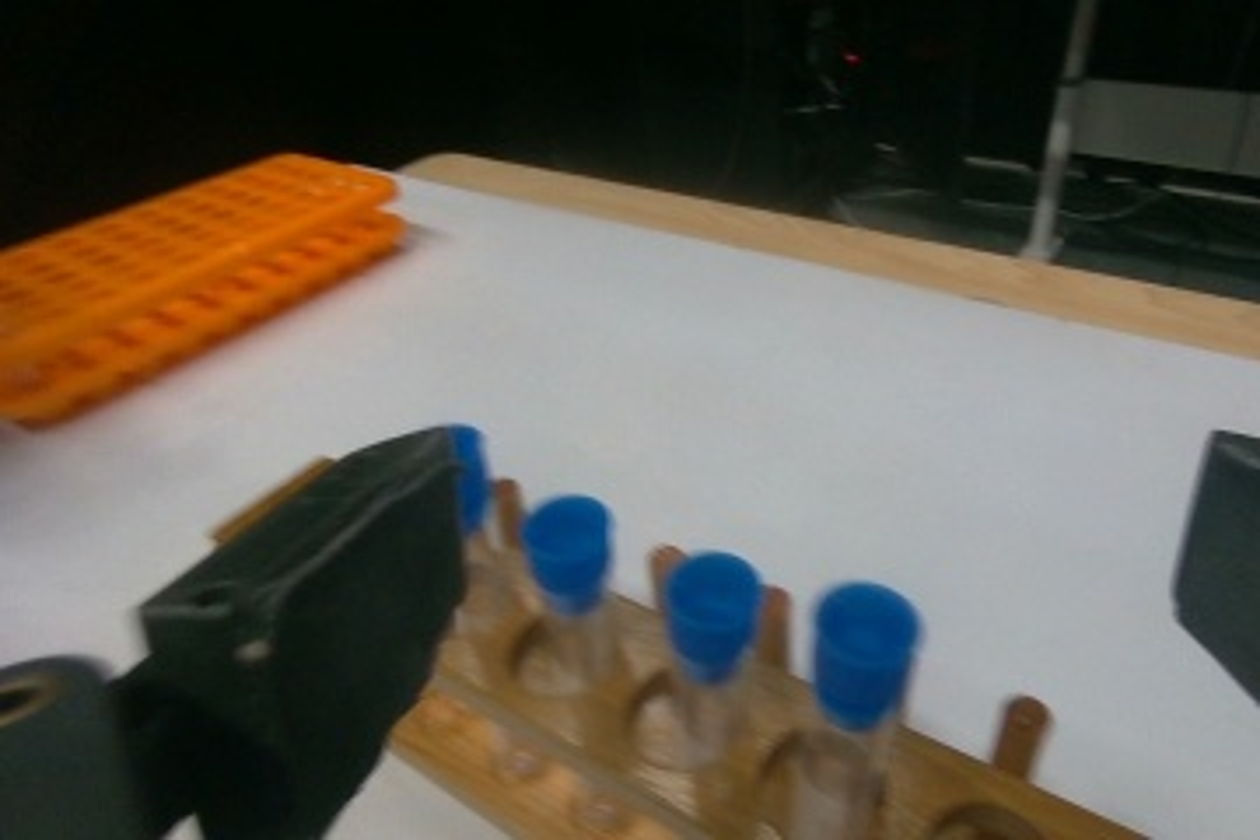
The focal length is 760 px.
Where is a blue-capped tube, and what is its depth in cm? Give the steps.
Location: (712, 586)
Edge pixels: (673, 661), (747, 661)
Size in the image = 747 - 673 = 74 px
Real size: about 1.2 cm
Depth = focal length * real size / size in the image = 760 * 1.2 / 74 = 12.3 cm
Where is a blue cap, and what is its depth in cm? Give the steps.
Location: (862, 614)
Edge pixels: (868, 586), (868, 726)
Size in the image = 726 - 586 = 140 px
Real size: about 2.1 cm
Depth = focal length * real size / size in the image = 760 * 2.1 / 140 = 11.4 cm
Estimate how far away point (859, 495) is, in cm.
31.0
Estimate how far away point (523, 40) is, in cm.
157.5
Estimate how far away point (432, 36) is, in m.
1.422
